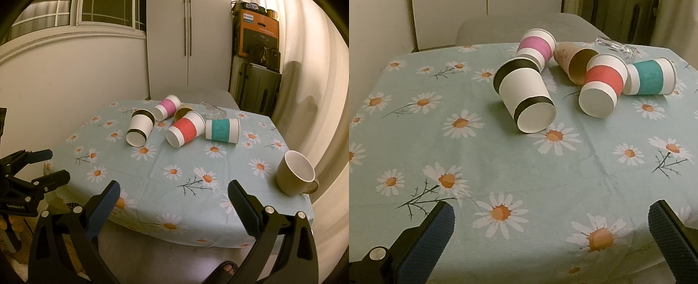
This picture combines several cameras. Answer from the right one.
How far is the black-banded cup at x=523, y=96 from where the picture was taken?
29.9 centimetres

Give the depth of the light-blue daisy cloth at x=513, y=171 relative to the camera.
27.9 centimetres

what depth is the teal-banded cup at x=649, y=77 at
36.3 centimetres

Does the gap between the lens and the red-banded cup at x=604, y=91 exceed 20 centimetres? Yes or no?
Yes

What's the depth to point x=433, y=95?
39.7 centimetres

